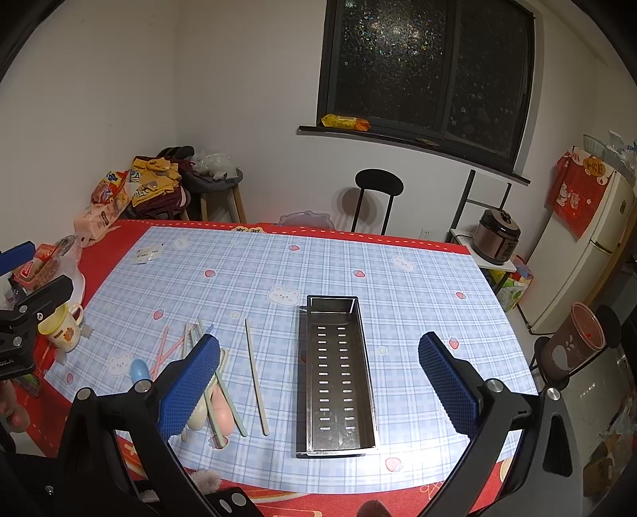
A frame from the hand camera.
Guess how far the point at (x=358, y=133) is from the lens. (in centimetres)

114.3cm.

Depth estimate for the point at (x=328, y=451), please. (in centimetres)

24.8cm.

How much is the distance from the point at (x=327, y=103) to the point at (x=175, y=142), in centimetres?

91.5cm.

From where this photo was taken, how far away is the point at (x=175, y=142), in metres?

1.155m.

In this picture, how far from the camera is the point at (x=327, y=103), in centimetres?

113.7cm.

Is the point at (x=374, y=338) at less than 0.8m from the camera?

Yes.

